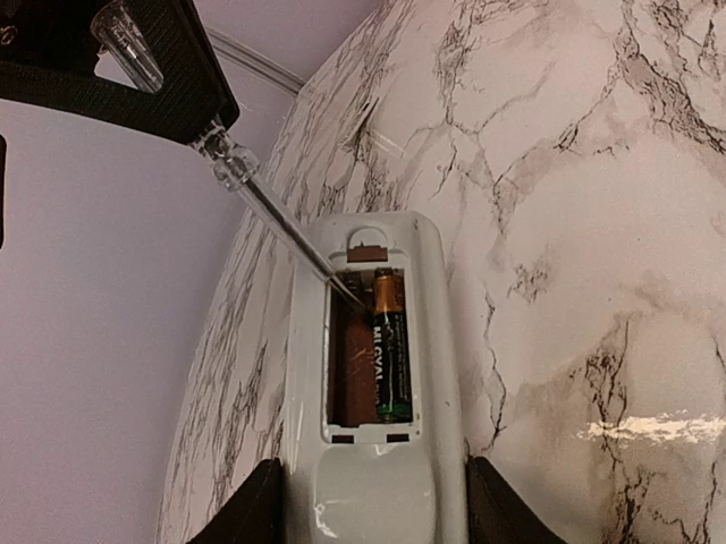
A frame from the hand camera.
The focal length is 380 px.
Q1. What distance separates the spot at <354, 50> from the camera? I need it in inches. Use a full sentence.
A1. The photo places the spot at <354, 50> at a depth of 19.4 inches.

Q2. Estimate the distance from the camera to the spot at <56, 321>. I need it in inches. Use a full sentence.
A2. The z-distance from the camera to the spot at <56, 321> is 18.3 inches.

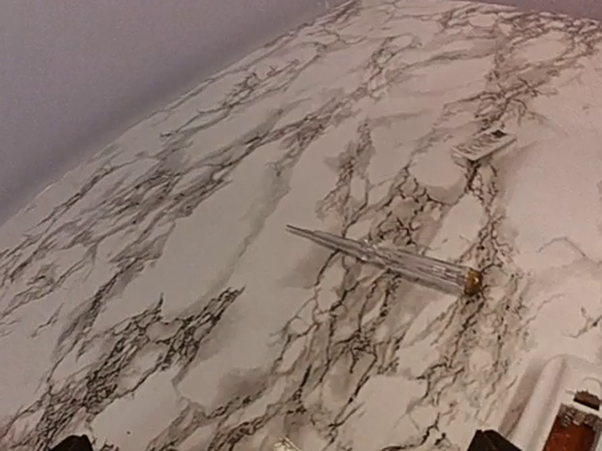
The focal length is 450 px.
Q3. What distance separates the spot at <321, 163> from the camera? I need it in inches. Use a full sentence.
A3. The photo places the spot at <321, 163> at a depth of 14.0 inches.

Q4. Estimate the distance from the camera to the spot at <291, 228>. I need it in inches. Use a full sentence.
A4. The z-distance from the camera to the spot at <291, 228> is 12.0 inches.

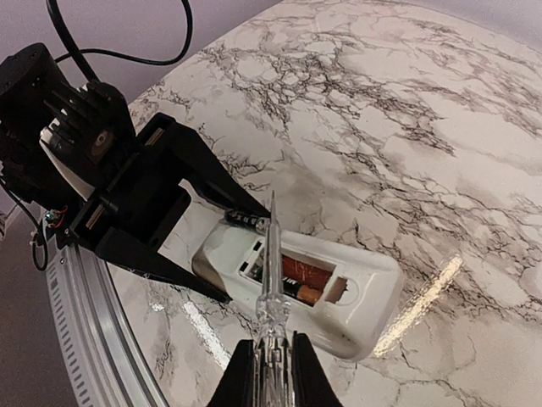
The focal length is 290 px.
Q5. What distance separates the spot at <198, 387> from the camera? I need it in inches. Use a full sentence.
A5. The photo places the spot at <198, 387> at a depth of 8.9 inches.

Q6. Estimate the distance from the camera to the spot at <462, 113>. I need it in inches. Use a full sentence.
A6. The z-distance from the camera to the spot at <462, 113> is 11.2 inches.

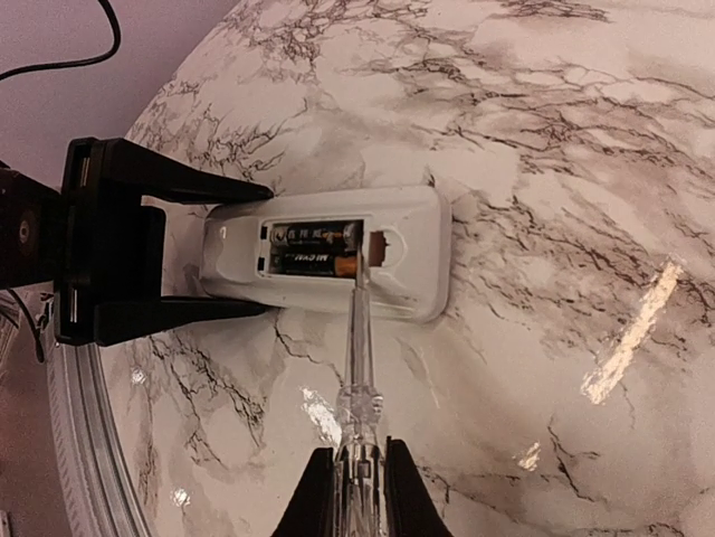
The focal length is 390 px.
Q7. What distance separates the spot at <318, 293> from the camera? I need it in inches. Use a full sentence.
A7. The photo places the spot at <318, 293> at a depth of 5.8 inches.

Q8. Estimate the distance from the camera to the spot at <513, 241>. I need it in inches. Use a full sentence.
A8. The z-distance from the camera to the spot at <513, 241> is 5.2 inches.

